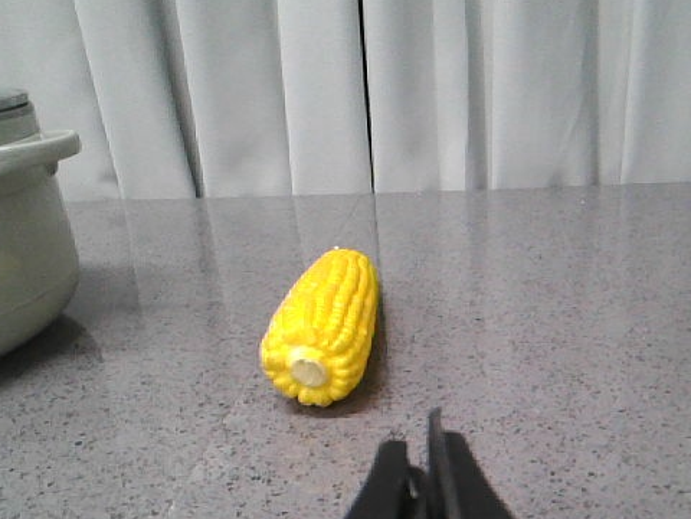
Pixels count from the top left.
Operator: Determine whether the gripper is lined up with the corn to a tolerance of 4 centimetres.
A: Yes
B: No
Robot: B
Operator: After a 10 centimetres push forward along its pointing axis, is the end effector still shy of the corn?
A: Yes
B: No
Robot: A
